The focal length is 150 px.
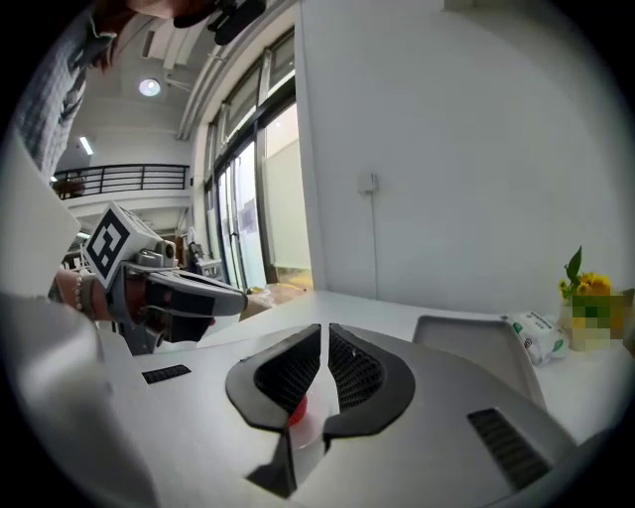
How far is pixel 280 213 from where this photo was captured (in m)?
1.49

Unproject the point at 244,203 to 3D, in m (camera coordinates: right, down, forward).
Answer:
(-1.085, -0.662, 1.879)

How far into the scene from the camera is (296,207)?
52.18 inches

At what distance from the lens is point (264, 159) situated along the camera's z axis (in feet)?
5.11

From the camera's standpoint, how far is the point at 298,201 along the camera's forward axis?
1300mm

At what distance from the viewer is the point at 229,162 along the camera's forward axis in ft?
6.74

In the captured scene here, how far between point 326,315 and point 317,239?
0.41 m

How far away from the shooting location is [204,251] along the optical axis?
2.98 meters

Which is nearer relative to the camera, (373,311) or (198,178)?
(373,311)

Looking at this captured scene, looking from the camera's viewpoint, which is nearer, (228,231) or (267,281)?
(267,281)

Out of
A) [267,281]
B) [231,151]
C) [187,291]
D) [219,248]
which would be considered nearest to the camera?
[187,291]

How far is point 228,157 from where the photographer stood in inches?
78.87

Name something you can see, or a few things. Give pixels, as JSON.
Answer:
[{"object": "apple", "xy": [300, 410]}]

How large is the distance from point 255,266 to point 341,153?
169.1 cm

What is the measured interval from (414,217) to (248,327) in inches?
29.18

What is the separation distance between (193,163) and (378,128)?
4375mm

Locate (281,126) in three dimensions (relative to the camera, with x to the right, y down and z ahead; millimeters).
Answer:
(-464, -1382, 1338)

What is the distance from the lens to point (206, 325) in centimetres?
13.7
